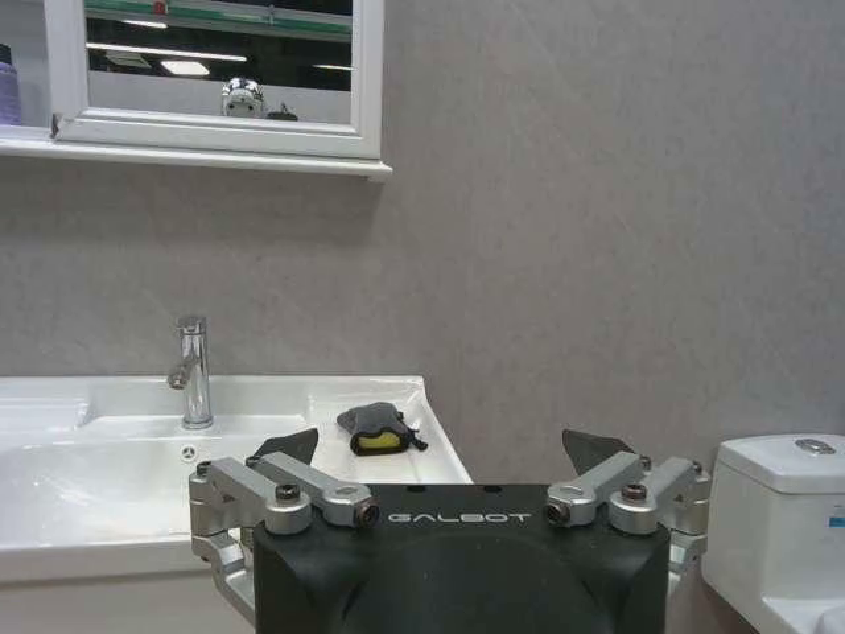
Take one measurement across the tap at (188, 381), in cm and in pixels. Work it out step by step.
Actual span ≈ 19.4 cm
Edges: (184, 317), (192, 428)
Apparent span = √((192 - 184)² + (428 - 317)²) = 111 px
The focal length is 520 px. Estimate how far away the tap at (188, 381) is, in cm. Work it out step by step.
Depth = focal length × actual span / apparent span = 520 × 19.4 / 111 = 90.9 cm
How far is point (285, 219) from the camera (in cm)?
92.8
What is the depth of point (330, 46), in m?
0.82
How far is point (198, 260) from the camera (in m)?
0.92
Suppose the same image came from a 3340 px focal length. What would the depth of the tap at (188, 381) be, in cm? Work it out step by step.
Depth = focal length × actual span / apparent span = 3340 × 19.4 / 111 = 583.7 cm
